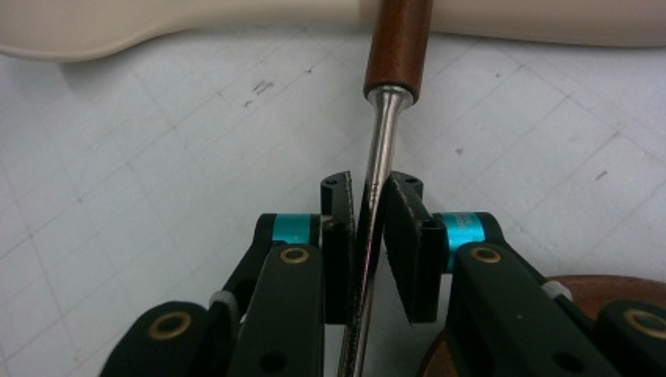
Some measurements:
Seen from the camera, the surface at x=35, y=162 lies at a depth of 15.2 centimetres.
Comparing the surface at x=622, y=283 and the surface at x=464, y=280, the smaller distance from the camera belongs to the surface at x=464, y=280.
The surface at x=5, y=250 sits 13.8 centimetres from the camera.
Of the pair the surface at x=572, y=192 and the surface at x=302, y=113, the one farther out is the surface at x=302, y=113.
